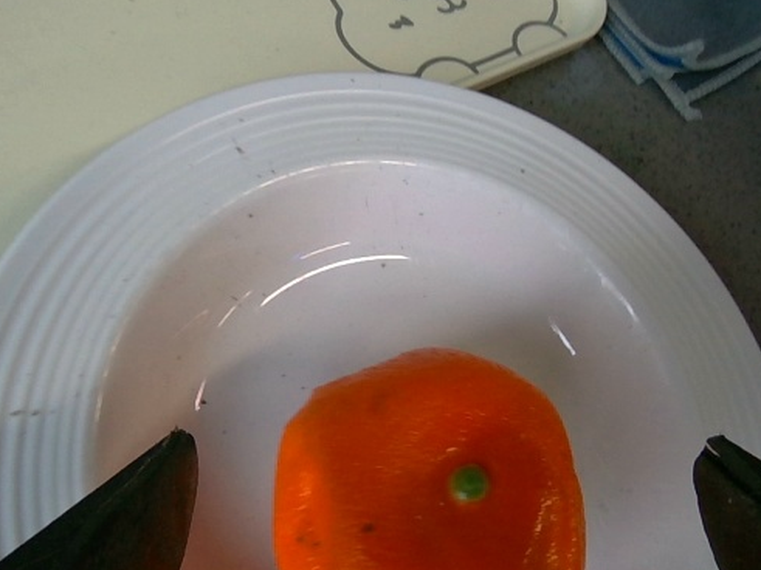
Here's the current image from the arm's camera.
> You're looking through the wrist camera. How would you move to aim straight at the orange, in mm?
1 to the left; 19 down
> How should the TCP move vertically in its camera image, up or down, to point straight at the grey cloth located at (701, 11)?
up
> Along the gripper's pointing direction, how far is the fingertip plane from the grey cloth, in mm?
242
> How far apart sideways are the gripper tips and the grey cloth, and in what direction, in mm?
139 to the right
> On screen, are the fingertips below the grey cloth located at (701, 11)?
yes
